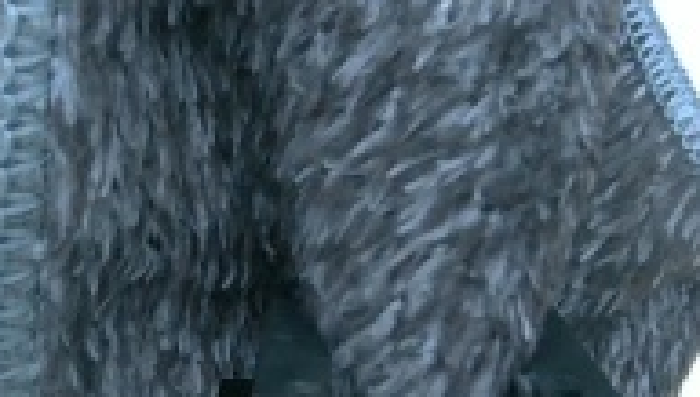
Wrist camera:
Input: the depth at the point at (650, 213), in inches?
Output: Maybe 3.8in.
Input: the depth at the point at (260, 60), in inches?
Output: Estimated at 3.0in.
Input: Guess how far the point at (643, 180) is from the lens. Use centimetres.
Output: About 9.7cm.
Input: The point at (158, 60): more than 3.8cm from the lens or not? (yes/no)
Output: Yes.
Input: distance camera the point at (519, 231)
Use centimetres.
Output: Depth: 7.3cm.
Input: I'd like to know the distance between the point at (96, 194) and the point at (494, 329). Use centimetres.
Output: Close to 3.9cm.
